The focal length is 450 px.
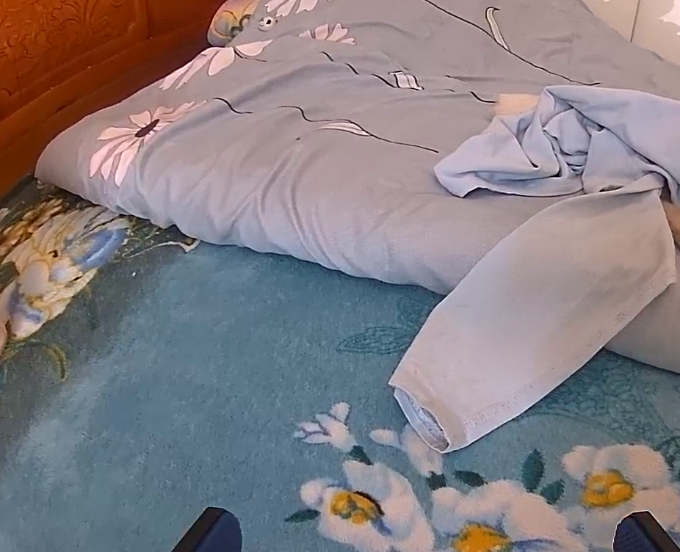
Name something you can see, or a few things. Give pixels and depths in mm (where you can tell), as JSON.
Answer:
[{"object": "wooden headboard", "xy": [13, 9]}, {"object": "light blue daisy-print quilt", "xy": [285, 156], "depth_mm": 355}, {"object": "crumpled light blue long-sleeved shirt", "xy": [601, 156], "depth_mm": 326}]

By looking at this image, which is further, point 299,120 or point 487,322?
point 299,120

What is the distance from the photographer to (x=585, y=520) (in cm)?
17.3

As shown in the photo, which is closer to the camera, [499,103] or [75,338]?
[75,338]

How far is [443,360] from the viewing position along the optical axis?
24.6 cm

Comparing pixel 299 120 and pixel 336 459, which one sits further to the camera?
pixel 299 120

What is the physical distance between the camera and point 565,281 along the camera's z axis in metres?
0.24

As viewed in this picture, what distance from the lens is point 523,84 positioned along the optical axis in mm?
583

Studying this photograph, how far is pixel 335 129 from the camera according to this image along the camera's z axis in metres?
0.40

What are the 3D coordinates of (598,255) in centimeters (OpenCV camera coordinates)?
(16.0, -2.0, 25.0)

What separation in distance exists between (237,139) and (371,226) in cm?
17.3

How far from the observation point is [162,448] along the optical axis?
0.24 meters

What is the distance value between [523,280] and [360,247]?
108 mm

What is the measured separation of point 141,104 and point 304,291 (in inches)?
16.90

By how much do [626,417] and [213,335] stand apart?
271 millimetres

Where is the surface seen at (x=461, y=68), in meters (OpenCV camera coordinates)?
(0.158, -0.310, 0.591)

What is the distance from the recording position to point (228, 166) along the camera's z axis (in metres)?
0.36

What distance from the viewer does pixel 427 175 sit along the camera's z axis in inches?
13.53
